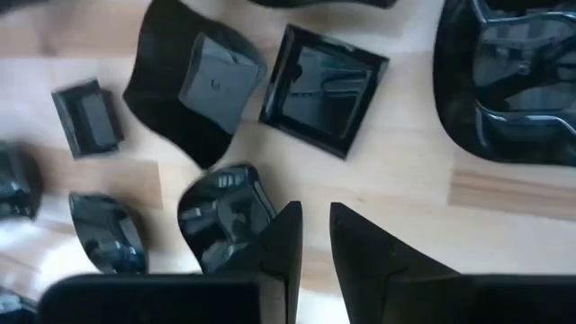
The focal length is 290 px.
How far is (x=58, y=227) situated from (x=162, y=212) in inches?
7.07

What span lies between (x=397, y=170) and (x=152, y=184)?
21.5 centimetres

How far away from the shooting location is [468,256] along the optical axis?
18.7 cm

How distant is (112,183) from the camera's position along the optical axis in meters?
0.287

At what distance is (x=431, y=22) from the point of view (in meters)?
0.155

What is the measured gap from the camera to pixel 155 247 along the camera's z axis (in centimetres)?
28.8

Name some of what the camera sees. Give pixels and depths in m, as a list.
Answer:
- rounded plate (228, 210): 0.216 m

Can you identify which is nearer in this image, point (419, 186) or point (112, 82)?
point (419, 186)

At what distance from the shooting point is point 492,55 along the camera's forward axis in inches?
5.51

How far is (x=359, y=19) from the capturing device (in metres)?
0.168

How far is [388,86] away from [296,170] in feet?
0.279

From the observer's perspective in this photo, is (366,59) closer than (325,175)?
Yes

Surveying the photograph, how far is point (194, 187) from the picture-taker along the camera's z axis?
216 millimetres

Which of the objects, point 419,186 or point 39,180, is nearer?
point 419,186

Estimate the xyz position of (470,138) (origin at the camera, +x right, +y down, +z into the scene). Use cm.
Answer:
(9.0, -1.3, 14.3)

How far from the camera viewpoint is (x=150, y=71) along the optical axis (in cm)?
19.9

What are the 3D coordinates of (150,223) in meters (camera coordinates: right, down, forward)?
(-0.133, 0.058, 0.281)

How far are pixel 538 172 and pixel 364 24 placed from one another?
126 mm
